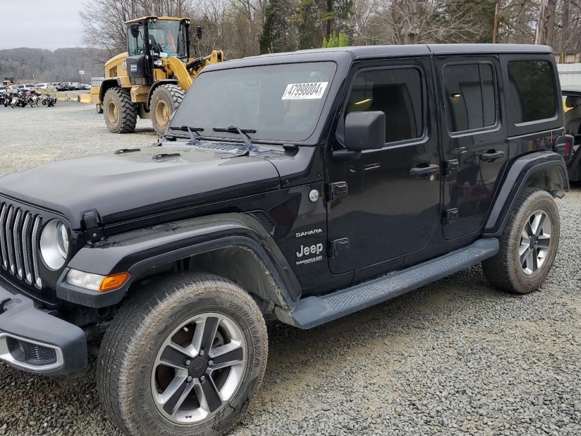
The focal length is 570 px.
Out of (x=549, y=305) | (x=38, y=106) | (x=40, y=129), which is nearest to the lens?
(x=549, y=305)

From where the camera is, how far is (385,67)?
146 inches

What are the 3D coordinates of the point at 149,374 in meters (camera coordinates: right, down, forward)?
(-0.65, 0.72, 2.58)

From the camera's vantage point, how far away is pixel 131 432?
257 cm

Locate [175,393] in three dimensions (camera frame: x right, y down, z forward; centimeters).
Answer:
(-56, 85, 272)

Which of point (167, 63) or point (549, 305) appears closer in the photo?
point (549, 305)

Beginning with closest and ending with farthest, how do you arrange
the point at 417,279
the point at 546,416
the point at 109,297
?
the point at 109,297 → the point at 546,416 → the point at 417,279

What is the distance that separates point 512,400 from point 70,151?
41.5 ft

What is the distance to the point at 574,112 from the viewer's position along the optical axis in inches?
347

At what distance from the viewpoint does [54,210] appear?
2.66 meters

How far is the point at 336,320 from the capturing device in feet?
14.4

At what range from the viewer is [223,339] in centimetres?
292

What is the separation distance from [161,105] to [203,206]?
42.7ft

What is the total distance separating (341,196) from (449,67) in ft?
4.77

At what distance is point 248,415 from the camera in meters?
3.11

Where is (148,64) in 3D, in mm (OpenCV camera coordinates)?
(-4191, -4512, 16639)

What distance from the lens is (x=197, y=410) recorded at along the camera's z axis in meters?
2.82

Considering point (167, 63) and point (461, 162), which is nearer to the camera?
point (461, 162)

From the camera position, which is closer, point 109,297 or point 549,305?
point 109,297

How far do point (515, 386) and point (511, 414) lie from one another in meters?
0.33

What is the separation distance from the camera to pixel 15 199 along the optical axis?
3016mm

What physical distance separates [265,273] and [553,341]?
223 centimetres

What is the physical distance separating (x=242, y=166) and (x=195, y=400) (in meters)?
1.24
